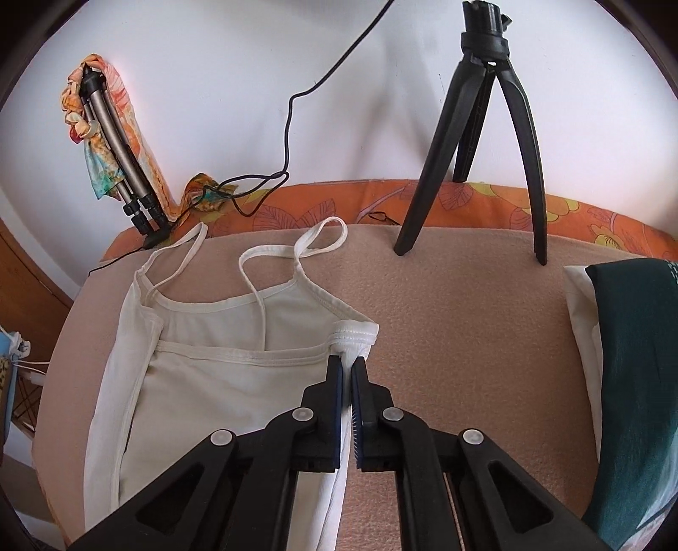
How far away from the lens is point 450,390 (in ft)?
0.462

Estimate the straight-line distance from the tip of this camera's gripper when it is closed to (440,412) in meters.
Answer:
0.066

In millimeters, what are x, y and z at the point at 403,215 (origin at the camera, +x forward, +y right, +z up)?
(238, 58, 75)

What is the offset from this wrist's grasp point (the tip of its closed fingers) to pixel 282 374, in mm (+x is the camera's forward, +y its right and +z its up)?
(37, -42, -18)

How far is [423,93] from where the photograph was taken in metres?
0.187

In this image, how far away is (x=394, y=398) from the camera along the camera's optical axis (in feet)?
0.477

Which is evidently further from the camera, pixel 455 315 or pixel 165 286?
pixel 165 286

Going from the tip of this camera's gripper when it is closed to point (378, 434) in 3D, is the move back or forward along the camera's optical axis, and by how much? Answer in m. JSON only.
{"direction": "back", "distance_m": 0.055}

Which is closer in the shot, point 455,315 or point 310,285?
point 455,315

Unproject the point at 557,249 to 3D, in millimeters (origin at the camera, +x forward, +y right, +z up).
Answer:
(180, 201, 42)

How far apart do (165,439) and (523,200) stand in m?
0.405

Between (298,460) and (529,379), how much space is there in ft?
0.487

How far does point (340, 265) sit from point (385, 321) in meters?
0.064

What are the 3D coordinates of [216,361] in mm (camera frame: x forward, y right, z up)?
(175, -95, -51)

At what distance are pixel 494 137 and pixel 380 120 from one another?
0.406ft

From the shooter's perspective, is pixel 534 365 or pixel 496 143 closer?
pixel 534 365

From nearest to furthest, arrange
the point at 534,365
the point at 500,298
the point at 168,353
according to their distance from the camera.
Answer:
the point at 534,365
the point at 500,298
the point at 168,353

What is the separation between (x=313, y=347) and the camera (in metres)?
0.171

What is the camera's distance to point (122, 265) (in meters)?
0.326

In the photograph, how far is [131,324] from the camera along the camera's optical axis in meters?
0.202

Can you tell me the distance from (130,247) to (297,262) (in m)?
0.391

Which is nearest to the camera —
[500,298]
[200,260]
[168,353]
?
[500,298]

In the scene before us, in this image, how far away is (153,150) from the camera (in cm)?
26.3

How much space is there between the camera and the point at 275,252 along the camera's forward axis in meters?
0.235

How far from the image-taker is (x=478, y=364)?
0.479 ft

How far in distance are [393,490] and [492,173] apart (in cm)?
31.1

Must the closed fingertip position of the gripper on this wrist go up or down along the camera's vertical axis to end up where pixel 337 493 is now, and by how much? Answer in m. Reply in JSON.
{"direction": "down", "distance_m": 0.068}
